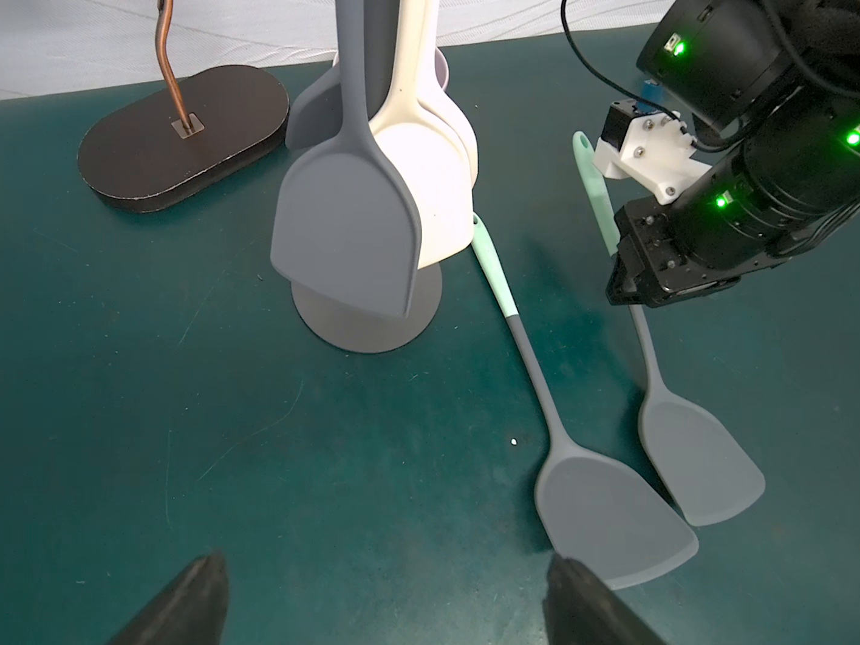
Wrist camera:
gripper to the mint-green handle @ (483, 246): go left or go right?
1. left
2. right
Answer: 2.
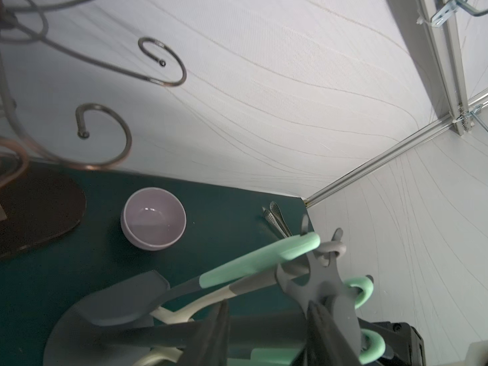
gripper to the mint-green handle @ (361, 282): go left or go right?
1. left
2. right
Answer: 2.
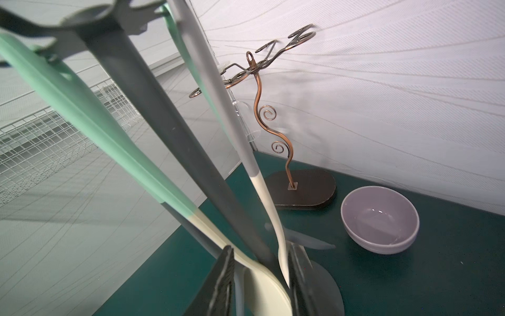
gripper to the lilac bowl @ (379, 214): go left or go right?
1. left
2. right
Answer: 2.
